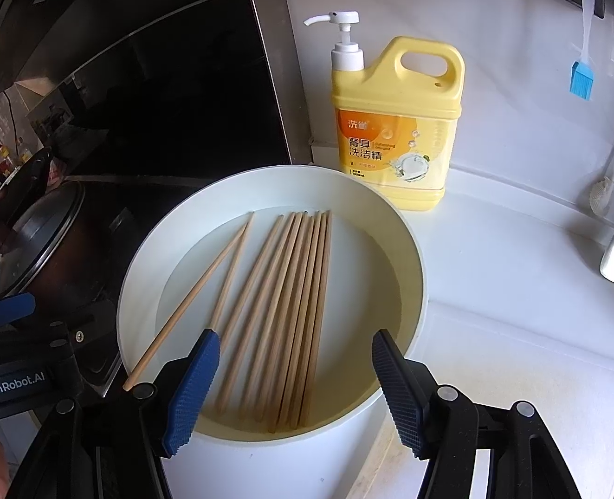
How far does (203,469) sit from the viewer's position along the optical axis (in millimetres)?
197

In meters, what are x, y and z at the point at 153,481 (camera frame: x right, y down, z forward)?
(-0.031, 0.047, 0.037)

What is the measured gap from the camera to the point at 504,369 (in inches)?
8.16

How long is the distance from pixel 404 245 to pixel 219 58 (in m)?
0.291

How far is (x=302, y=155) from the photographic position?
403mm

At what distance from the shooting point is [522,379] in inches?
7.72

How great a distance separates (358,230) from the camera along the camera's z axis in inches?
12.54

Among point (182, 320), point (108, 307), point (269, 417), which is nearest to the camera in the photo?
point (108, 307)

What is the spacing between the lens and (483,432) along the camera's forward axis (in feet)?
0.178

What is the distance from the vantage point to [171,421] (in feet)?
0.193

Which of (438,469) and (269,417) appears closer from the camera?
(438,469)

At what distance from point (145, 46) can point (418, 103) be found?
0.353 m

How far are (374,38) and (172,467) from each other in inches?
20.37

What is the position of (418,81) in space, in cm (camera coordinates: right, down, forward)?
(10.9, -16.5, 23.0)

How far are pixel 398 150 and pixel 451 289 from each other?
16.1cm

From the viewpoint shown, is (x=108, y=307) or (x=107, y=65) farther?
(x=107, y=65)

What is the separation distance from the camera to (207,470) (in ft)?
0.643

